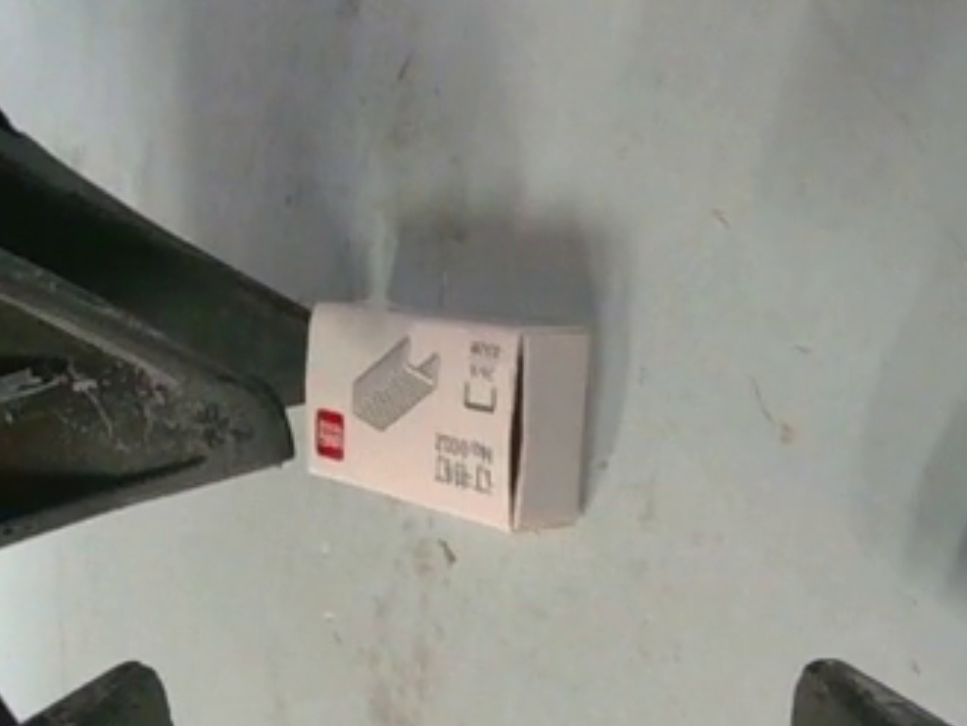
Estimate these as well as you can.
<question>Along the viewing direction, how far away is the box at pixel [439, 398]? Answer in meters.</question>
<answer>0.196 meters</answer>
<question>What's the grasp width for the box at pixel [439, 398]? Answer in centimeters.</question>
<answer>3.0 centimeters</answer>
